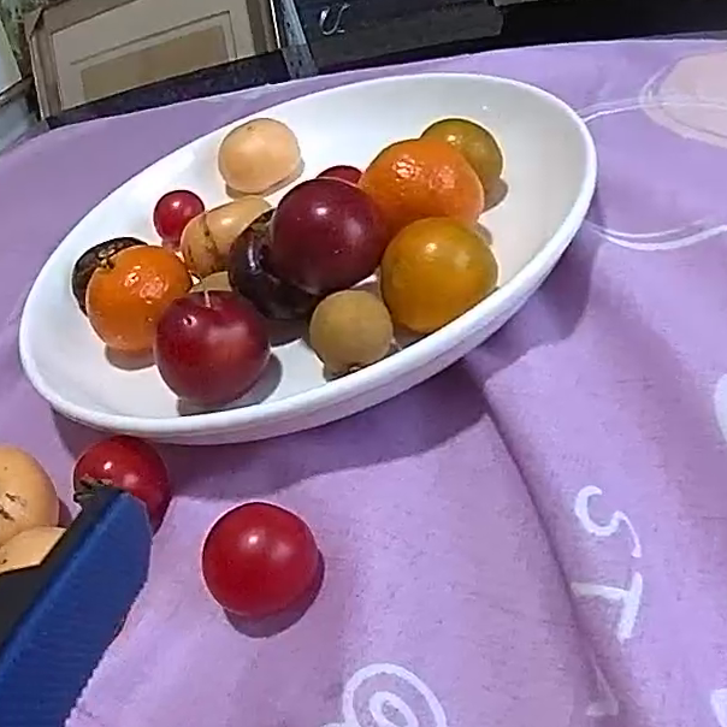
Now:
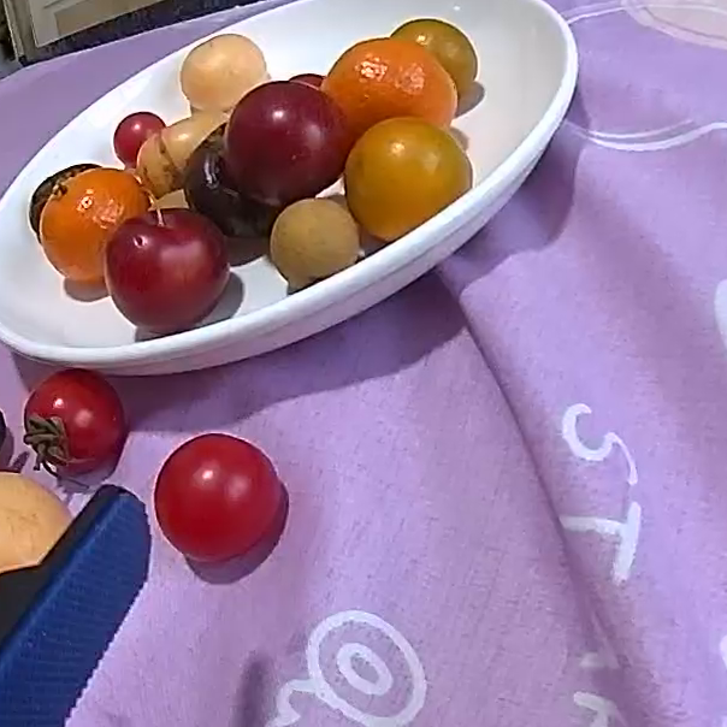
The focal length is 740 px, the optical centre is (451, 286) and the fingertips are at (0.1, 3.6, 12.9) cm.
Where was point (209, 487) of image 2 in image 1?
[254, 551]
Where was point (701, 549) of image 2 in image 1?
[697, 613]
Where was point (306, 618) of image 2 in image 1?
[343, 668]
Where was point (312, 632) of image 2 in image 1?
[348, 681]
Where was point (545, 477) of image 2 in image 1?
[558, 549]
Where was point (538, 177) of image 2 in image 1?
[558, 274]
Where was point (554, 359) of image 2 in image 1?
[569, 443]
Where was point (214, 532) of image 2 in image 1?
[256, 590]
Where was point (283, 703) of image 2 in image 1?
out of view
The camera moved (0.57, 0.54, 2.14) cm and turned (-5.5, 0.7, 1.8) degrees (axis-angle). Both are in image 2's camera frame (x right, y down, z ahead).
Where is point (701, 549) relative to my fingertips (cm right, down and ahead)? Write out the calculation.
Same point in image 1: (697, 613)
Lens distortion: too large to triangulate
Depth by eye ≈ 13.5 cm
Right of the camera ≈ 5.0 cm
Down from the camera ≈ 5.3 cm
Offset = (right, down, depth) - fingertips = (5.0, 5.3, 13.5) - (0.1, 3.6, 12.9) = (4.9, 1.7, 0.6) cm
If I closed now, would that point be between the fingertips? maybe
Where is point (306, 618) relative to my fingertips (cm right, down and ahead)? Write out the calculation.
Same point in image 1: (343, 668)
Lens distortion: large, but it mostly cancels out here
With the camera's turn undone = (343, 668) rotated by (5.5, -0.7, -1.8) degrees = (349, 586)
Parallax in x = 349 - 306 = 43 px
Pixels from centre = 349 - 451 = -102 px
Depth = (focal length * move right - pixels from centre * move ahead) / parallax = (740 * 0.57 - (-102) * 2.14) / 43 = (421.8 - (-218.28)) / 43 = 640.08 / 43 = 14.9 cm
Right of the camera ≈ -3.2 cm
Down from the camera ≈ 7.3 cm
Offset = (right, down, depth) - fingertips = (-3.2, 7.3, 14.9) - (0.1, 3.6, 12.9) = (-3.3, 3.7, 2.0) cm
If I closed now, would that point be between the fingertips? no
